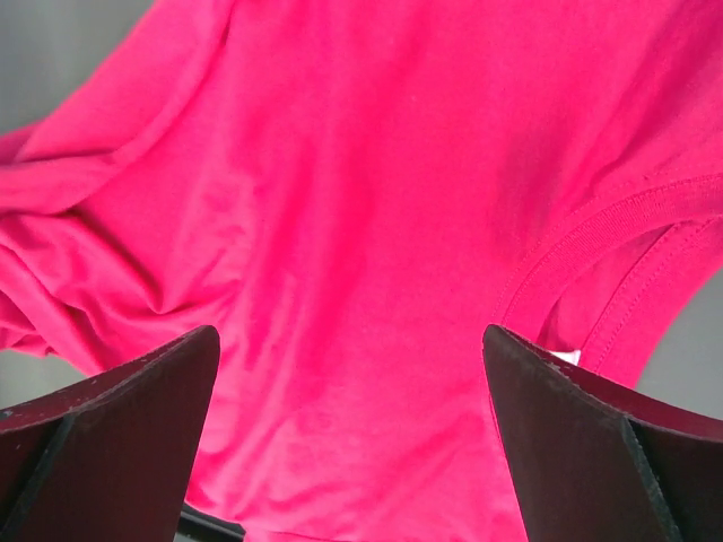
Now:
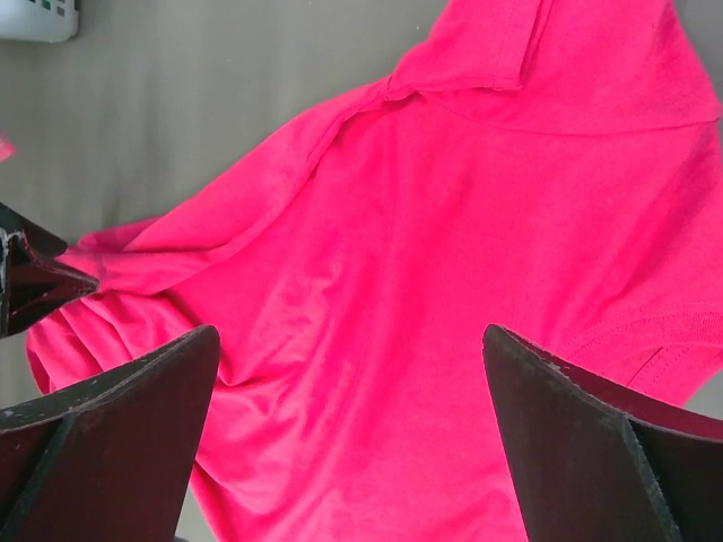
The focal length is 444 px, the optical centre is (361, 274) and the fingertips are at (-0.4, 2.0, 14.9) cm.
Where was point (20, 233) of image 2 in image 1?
out of view
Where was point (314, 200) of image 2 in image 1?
[230, 71]
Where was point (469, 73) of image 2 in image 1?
out of view
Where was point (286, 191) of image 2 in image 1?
[195, 63]
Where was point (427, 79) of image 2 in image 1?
out of view
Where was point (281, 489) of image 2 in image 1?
[231, 425]
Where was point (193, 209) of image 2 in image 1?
[88, 99]
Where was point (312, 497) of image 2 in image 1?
[263, 431]
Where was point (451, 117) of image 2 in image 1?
out of view
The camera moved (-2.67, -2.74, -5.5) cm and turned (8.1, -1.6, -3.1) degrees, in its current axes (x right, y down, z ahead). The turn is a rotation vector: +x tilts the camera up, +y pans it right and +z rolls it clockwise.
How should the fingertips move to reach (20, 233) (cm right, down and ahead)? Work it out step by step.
Match in image 1: out of view, so can't triangulate
Depth ≈ 26.6 cm
Right of the camera ≈ -20.7 cm
Down from the camera ≈ -2.5 cm
Offset = (right, down, depth) - fingertips = (-20.7, -2.5, 26.6) - (-0.4, 2.0, 14.9) = (-20.3, -4.5, 11.7) cm
If I closed now, would that point be between the fingertips? no
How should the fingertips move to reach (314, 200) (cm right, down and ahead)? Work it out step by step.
Match in image 1: (230, 71)
Lens distortion: small
Without the rotation = (230, 71) rotated by (-8.1, 1.6, 3.1) degrees = (259, 138)
Parallax in y = 138 - 200 = -62 px
Pixels from centre = 138 - 274 = -136 px
Depth = (focal length * move down - pixels from centre * move ahead) / parallax = (444 * (-2.74) - (-136) * (-5.5)) / (-62) = (-1216.56 - 748) / (-62) = -1964.56 / (-62) = 31.7 cm
Right of the camera = (x - centre x) * depth / focal length = (314 - 361) * 31.7 / 444 = -3.4 cm
Down from the camera = (y - centre y) * depth / focal length = (200 - 274) * 31.7 / 444 = -5.3 cm
Offset = (right, down, depth) - fingertips = (-3.4, -5.3, 31.7) - (-0.4, 2.0, 14.9) = (-3.0, -7.3, 16.8) cm
If I closed now, would that point be between the fingertips? no
